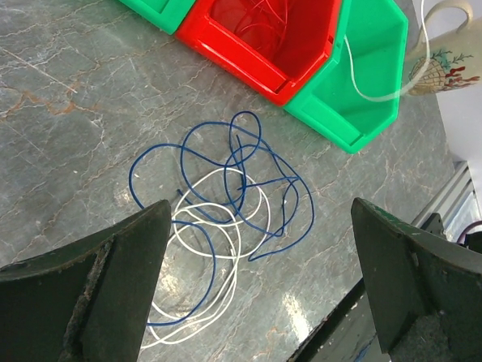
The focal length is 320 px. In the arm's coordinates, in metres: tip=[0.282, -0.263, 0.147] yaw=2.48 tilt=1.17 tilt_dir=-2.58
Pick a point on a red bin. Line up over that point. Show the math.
Red bin: at (265, 25)
Where the gripper would land: (156, 214)
Error right in the picture ≈ 0.105 m
Error up in the picture ≈ 0.204 m
Picture right, in the arm's axes = (cos(yaw), sin(yaw)) = (cos(2.48), sin(2.48)) = (-0.789, 0.614)
Picture up, in the arm's axes = (-sin(yaw), cos(yaw)) = (-0.614, -0.789)
Move = error right · picture right + error up · picture up = 0.105 · (-0.789, 0.614) + 0.204 · (-0.614, -0.789) = (-0.208, -0.096) m
Goal = tip + move = (0.282, -0.263) + (-0.208, -0.096) = (0.074, -0.359) m
Length of the move = √((-0.208)² + (-0.096)²) = 0.229 m
Lined up already (within 0.02 m)? 0.229 ≥ 0.02, so no
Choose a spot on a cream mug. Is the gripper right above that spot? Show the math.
Cream mug: at (468, 55)
Where the gripper would land: (156, 214)
Error right in the picture ≈ 0.368 m
Error up in the picture ≈ 0.211 m
Picture right, in the arm's axes = (cos(yaw), sin(yaw)) = (cos(2.48), sin(2.48)) = (-0.789, 0.614)
Picture up, in the arm's axes = (-sin(yaw), cos(yaw)) = (-0.614, -0.789)
Move = error right · picture right + error up · picture up = 0.368 · (-0.789, 0.614) + 0.211 · (-0.614, -0.789) = (-0.420, 0.059) m
Goal = tip + move = (0.282, -0.263) + (-0.420, 0.059) = (-0.138, -0.204) m
Length of the move = √((-0.420)² + 0.059²) = 0.424 m
Lined up (within 0.02 m)? 0.424 ≥ 0.02, so no
